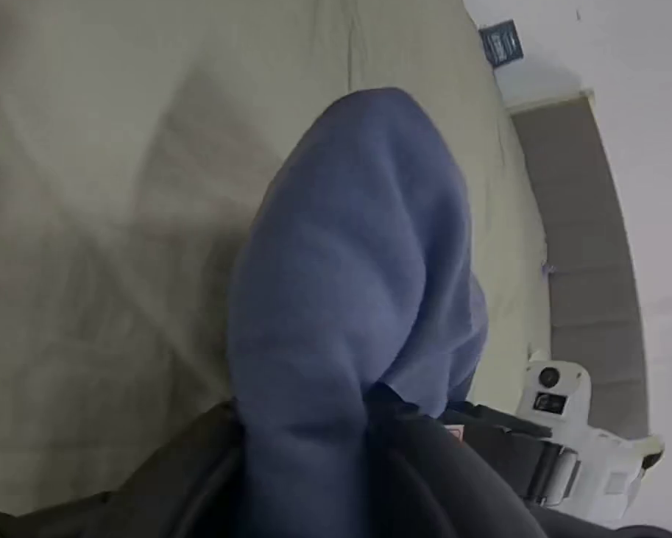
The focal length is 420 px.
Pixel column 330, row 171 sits 9.1 centimetres from the camera.
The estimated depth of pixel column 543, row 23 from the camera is 105.5 centimetres.
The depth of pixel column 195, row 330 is 11.7 centimetres.
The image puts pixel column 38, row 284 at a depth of 7.8 centimetres.
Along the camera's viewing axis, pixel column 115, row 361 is 9.4 centimetres out.
